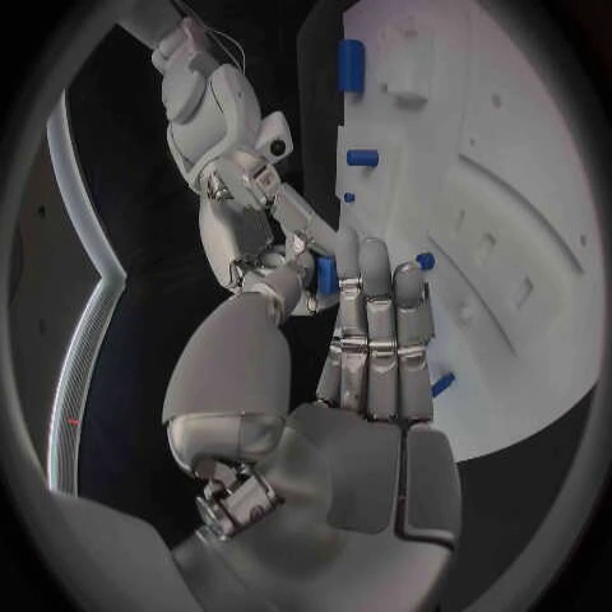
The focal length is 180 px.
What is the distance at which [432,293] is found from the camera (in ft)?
0.496

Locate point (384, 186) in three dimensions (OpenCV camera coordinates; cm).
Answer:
(8.8, -11.1, 17.3)

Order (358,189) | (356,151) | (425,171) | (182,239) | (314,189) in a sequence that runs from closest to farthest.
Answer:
1. (425,171)
2. (356,151)
3. (358,189)
4. (314,189)
5. (182,239)

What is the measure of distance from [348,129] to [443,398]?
1.057 ft

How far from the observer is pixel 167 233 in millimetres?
1123

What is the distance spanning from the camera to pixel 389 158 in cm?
15.1

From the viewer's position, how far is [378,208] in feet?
0.644

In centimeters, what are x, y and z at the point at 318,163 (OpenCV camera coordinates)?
(2.5, -31.5, 41.9)

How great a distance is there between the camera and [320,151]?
0.377 metres

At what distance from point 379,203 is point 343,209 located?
143mm

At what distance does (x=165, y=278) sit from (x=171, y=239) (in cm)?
33.0

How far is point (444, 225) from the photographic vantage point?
0.115 m

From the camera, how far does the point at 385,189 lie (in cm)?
17.2

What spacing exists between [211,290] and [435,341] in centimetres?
106.2

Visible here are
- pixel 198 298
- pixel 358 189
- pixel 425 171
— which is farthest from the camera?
pixel 198 298

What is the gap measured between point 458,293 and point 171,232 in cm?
170.7

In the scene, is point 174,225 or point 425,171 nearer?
point 425,171

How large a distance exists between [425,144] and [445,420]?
22.8 cm

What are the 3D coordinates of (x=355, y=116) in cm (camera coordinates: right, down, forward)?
(6.8, -22.5, 19.4)

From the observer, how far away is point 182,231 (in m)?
1.159

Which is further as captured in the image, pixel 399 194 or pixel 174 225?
pixel 174 225

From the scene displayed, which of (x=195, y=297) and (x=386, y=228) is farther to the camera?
(x=195, y=297)

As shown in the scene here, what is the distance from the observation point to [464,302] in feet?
0.367
